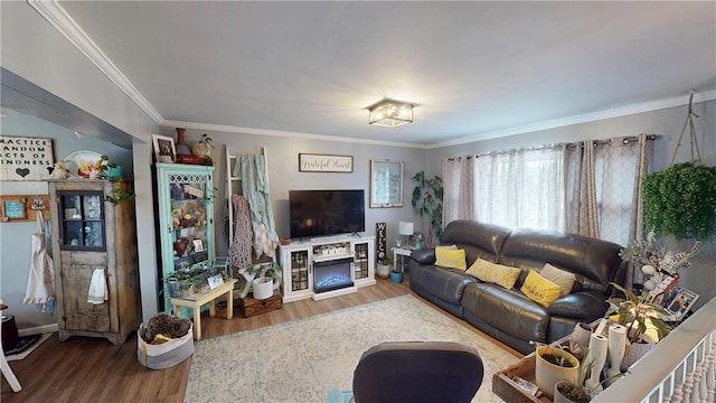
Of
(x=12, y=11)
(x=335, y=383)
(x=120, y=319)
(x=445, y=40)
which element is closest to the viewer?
(x=12, y=11)

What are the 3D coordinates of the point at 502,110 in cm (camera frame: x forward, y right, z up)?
(271, 153, 96)

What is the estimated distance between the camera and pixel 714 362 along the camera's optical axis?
1.25 meters

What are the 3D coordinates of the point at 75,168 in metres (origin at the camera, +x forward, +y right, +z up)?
(2.69, -2.97, 0.35)

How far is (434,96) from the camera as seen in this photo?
7.52 ft

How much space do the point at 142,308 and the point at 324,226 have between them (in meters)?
2.25

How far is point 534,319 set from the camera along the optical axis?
2.30 meters

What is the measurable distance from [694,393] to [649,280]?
4.02 ft

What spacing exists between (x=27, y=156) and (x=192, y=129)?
57.8 inches

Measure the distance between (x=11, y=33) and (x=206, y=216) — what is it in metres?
2.46

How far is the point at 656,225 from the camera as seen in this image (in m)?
2.16

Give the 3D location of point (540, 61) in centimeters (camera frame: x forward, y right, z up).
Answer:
(164, 117, 90)

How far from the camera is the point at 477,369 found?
1068 mm

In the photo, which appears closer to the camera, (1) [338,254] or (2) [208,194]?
(2) [208,194]

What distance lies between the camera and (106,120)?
1717 mm

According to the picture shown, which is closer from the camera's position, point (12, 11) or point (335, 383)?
point (12, 11)

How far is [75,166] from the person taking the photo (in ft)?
8.82

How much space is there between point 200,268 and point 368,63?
282 cm

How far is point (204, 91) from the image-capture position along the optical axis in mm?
2143

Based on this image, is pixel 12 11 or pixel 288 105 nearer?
pixel 12 11

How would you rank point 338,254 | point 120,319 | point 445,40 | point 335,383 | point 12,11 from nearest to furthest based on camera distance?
1. point 12,11
2. point 445,40
3. point 335,383
4. point 120,319
5. point 338,254

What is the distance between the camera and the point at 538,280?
263 centimetres

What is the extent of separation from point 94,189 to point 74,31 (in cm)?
180
